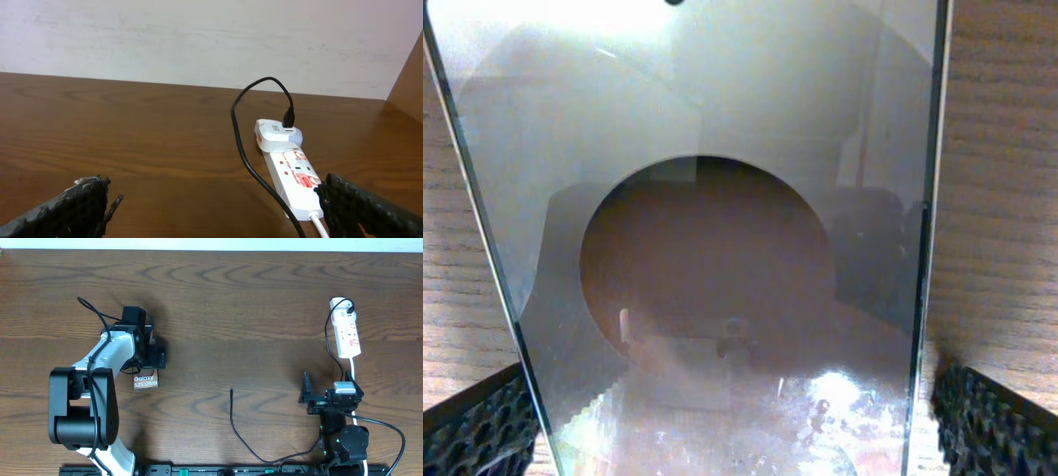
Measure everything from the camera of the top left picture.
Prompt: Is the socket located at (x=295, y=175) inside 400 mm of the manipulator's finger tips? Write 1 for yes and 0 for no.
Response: 1

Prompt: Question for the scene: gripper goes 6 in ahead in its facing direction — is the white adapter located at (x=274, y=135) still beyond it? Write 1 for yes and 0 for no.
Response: 1

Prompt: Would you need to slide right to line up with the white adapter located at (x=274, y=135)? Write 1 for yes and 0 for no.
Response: 1

